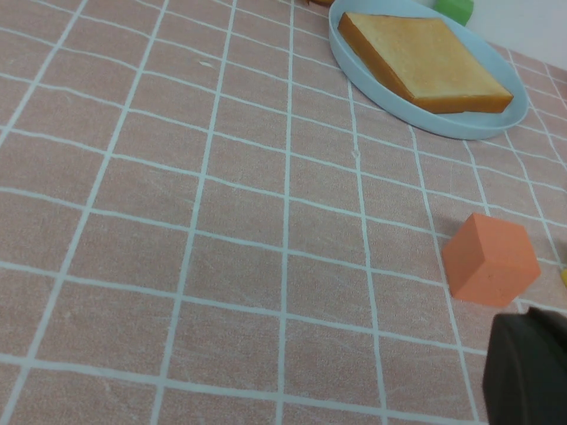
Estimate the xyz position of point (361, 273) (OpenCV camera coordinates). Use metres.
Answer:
(0.040, 0.031, 0.269)

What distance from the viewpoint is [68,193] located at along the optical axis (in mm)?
233

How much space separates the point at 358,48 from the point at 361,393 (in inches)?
11.19

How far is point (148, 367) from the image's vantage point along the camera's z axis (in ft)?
0.630

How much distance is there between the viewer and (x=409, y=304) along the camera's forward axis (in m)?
0.267

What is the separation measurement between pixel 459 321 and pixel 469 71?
9.55 inches

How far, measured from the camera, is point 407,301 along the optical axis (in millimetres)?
268

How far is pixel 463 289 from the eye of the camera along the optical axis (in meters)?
0.277

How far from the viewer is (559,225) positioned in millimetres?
372

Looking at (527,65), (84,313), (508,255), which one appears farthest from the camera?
(527,65)

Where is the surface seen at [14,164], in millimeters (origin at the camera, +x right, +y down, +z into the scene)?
(-112, -20, 233)

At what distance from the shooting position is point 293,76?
38.7 centimetres

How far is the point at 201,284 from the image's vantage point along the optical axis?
22.6 centimetres

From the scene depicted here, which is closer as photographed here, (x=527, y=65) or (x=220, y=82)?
(x=220, y=82)

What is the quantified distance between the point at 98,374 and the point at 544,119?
45.3 centimetres

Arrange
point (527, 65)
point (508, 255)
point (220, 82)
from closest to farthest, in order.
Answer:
point (508, 255) < point (220, 82) < point (527, 65)

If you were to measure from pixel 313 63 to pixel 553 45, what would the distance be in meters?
0.313

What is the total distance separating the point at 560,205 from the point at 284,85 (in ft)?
0.739

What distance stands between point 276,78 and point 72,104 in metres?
0.147

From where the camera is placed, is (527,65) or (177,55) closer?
(177,55)

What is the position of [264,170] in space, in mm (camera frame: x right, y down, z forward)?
(-10, -23, 298)

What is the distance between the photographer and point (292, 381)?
21.0 cm
